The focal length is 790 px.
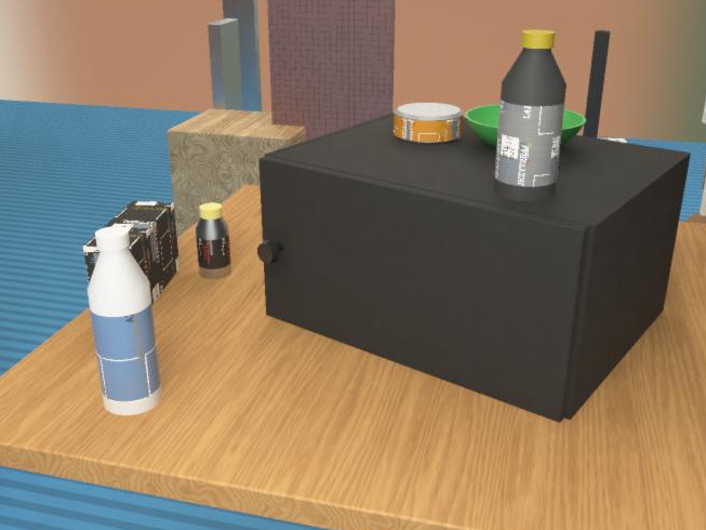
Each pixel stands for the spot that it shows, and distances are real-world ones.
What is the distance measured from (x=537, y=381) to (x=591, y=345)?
2.57 inches

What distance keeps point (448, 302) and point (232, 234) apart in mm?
529

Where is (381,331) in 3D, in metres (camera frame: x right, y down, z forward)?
(0.031, 0.074, 0.880)

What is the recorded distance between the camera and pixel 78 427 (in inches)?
30.40

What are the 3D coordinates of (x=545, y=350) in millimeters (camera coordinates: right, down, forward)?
(184, 82, 761)

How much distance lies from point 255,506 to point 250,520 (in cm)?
128.7

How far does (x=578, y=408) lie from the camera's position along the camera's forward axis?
801 millimetres

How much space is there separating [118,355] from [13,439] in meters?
0.126

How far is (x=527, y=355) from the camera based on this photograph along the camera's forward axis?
0.775 metres

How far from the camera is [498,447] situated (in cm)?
74.6

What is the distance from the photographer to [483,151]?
931 mm

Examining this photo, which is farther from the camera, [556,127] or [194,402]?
[194,402]

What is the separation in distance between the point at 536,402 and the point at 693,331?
0.947ft

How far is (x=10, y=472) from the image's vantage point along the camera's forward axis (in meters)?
2.073

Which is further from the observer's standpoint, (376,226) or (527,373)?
(376,226)

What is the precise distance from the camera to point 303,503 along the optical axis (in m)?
0.681

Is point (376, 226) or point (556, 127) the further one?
point (376, 226)

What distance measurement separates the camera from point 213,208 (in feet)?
3.502

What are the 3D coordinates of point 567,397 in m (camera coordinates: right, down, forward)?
(0.208, 0.129, 0.776)

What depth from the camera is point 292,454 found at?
0.734 metres

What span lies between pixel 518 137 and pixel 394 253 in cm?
17.8
